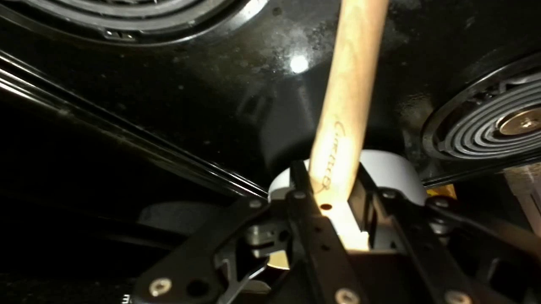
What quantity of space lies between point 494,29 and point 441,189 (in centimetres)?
39.0

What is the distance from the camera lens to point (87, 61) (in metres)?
0.25

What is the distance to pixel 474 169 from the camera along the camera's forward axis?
19.79 inches

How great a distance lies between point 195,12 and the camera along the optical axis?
210 mm

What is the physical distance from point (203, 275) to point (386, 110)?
31.5 centimetres

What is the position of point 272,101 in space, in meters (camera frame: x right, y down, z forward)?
(0.000, -0.053, 0.320)

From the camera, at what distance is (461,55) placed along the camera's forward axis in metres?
0.28

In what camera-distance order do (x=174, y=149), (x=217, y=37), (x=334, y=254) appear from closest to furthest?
(x=334, y=254), (x=217, y=37), (x=174, y=149)

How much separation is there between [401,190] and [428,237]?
0.29 m

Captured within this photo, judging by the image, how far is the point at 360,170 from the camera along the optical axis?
0.508ft

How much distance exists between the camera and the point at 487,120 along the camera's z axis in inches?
14.32

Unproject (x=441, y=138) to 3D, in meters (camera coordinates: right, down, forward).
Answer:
(0.221, -0.019, 0.406)

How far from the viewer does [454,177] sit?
523 mm

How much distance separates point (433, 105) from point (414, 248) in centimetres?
30.6

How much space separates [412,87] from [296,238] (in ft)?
0.89

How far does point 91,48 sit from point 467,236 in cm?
26.9

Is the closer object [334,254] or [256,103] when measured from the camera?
[334,254]

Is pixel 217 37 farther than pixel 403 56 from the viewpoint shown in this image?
No

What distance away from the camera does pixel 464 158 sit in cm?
45.6

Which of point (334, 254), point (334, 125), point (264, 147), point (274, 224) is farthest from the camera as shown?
point (264, 147)

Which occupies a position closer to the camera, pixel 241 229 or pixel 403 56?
pixel 241 229

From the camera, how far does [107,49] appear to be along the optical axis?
0.24 meters

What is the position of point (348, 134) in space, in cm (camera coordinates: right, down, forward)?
(3.6, -0.9, 14.5)
